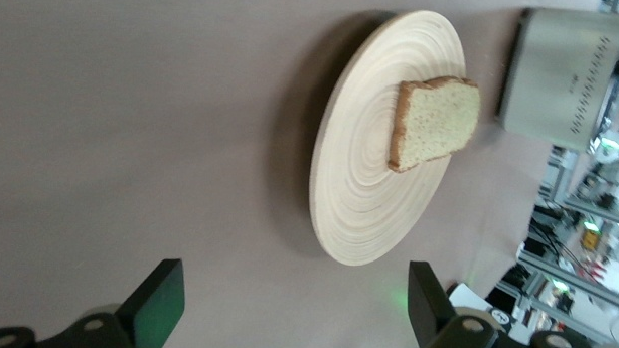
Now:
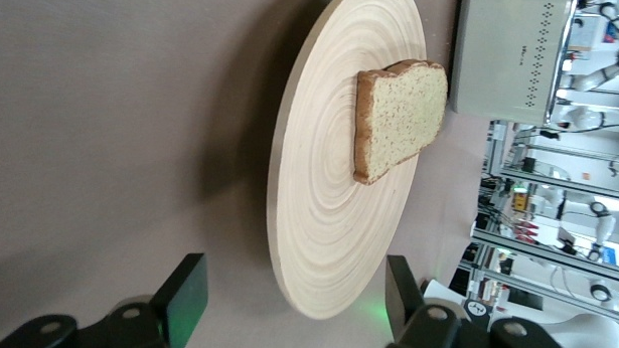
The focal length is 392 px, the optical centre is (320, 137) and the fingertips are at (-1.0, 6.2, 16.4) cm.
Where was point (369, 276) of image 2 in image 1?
[390, 246]
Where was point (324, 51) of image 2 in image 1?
[371, 63]
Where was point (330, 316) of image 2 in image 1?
[351, 264]
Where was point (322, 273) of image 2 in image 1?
[350, 232]
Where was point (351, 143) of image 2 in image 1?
[389, 137]
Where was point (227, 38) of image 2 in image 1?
[302, 47]
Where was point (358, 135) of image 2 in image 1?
[395, 131]
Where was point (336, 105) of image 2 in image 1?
[378, 105]
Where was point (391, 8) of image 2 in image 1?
[433, 35]
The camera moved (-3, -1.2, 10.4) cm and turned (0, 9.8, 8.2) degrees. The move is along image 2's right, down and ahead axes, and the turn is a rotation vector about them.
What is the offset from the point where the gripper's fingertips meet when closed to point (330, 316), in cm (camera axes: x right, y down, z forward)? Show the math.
Same point in image 1: (351, 264)
Lens distortion: small
Corrected for the turn = (351, 264) rotated by (0, -9.8, -8.2) degrees = (302, 263)
Shift in y = 263 - 316 = -53 px
Pixels from centre = 263 - 137 = 126 px
Depth = (focal length * move down - pixels from centre * move ahead) / shift = (392 * (-1.2) - 126 * 10.4) / (-53) = (-470.4 - 1310.4) / (-53) = -1780.8 / (-53) = 33.6 cm
Right of the camera ≈ 0.9 cm
Down from the camera ≈ 15.5 cm
From the fingertips = (right, down, depth) - fingertips = (0.9, 15.5, 33.6) - (-1.0, 6.2, 16.4) = (1.9, 9.3, 17.2) cm
Would closing now pinch that exact spot? no
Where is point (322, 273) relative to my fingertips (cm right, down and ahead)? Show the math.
Same point in image 1: (350, 232)
Lens distortion: small
Corrected for the turn = (350, 232) rotated by (0, -9.8, -8.2) degrees = (296, 231)
Shift in y = 231 - 273 = -42 px
Pixels from centre = 231 - 137 = 94 px
Depth = (focal length * move down - pixels from centre * move ahead) / shift = (392 * (-1.2) - 94 * 10.4) / (-42) = (-470.4 - 977.6) / (-42) = -1448 / (-42) = 34.5 cm
Right of the camera = (x - centre x) * depth / focal length = (322 - 320) * 34.5 / 392 = 0.2 cm
Down from the camera = (y - centre y) * depth / focal length = (273 - 137) * 34.5 / 392 = 12.0 cm
From the fingertips = (right, down, depth) - fingertips = (0.2, 12.0, 34.5) - (-1.0, 6.2, 16.4) = (1.2, 5.8, 18.1) cm
Would closing now pinch that exact spot? no
